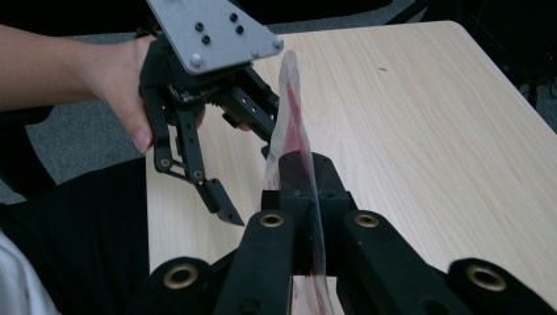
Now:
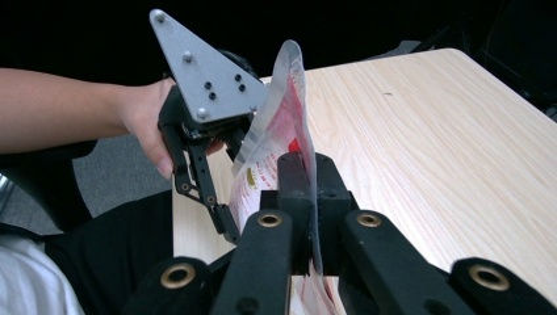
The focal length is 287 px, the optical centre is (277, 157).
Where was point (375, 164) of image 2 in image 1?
[363, 149]
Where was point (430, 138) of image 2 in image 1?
[420, 124]
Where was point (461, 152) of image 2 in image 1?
[449, 142]
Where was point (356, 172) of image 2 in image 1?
[344, 157]
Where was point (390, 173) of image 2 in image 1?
[378, 160]
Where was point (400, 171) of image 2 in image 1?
[387, 158]
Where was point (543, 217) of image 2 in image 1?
[514, 213]
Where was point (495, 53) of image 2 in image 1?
[486, 22]
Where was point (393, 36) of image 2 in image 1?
out of view
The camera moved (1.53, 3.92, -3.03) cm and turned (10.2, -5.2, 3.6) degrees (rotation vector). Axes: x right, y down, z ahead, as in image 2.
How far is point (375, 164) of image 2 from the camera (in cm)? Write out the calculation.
Match in image 1: (363, 149)
Lens distortion: small
Corrected for the turn = (363, 149) rotated by (-10.2, 5.2, -3.6) degrees = (394, 194)
Parallax in y = 194 - 164 = 30 px
Pixels from centre = 194 - 157 = 37 px
Depth = (focal length · move down - pixels from centre · move ahead) / parallax = (287 · 3.92 - 37 · (-3.03)) / 30 = (1125.04 - (-112.11)) / 30 = 1237.15 / 30 = 41.2 cm
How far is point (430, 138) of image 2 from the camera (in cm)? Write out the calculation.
Match in image 1: (420, 124)
Lens distortion: small
Corrected for the turn = (420, 124) rotated by (-10.2, 5.2, -3.6) degrees = (452, 165)
Parallax in y = 165 - 138 = 27 px
Pixels from centre = 165 - 157 = 8 px
Depth = (focal length · move down - pixels from centre · move ahead) / parallax = (287 · 3.92 - 8 · (-3.03)) / 27 = (1125.04 - (-24.24)) / 27 = 1149.28 / 27 = 42.6 cm
